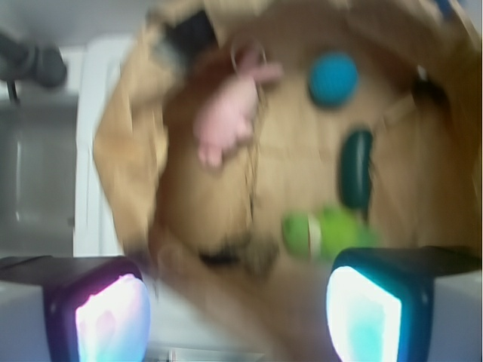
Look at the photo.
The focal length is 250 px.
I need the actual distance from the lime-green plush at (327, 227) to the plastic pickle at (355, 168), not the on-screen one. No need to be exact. Roughly 2 in.
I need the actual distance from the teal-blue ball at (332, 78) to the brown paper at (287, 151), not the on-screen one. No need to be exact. Roughly 3 in.
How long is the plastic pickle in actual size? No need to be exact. Roughly 3 in.
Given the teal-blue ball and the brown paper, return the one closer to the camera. The teal-blue ball.
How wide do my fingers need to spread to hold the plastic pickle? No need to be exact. Roughly 1 in.
